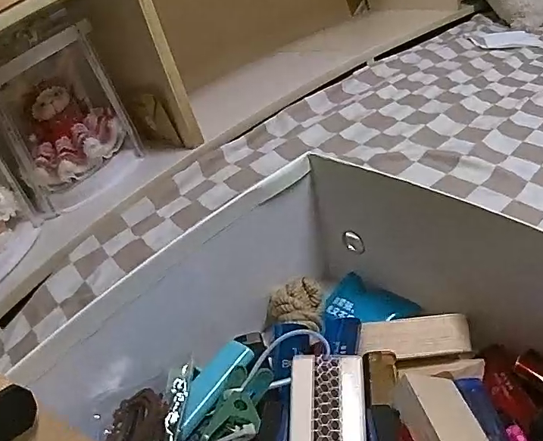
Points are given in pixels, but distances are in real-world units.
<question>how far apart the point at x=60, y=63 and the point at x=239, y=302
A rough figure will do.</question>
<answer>44 centimeters</answer>
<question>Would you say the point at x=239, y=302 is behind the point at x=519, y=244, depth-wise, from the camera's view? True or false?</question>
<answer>True</answer>
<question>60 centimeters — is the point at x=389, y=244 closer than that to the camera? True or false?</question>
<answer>True</answer>
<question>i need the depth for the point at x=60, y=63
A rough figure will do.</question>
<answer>55 centimeters</answer>
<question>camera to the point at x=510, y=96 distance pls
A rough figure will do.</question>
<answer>59 centimeters</answer>
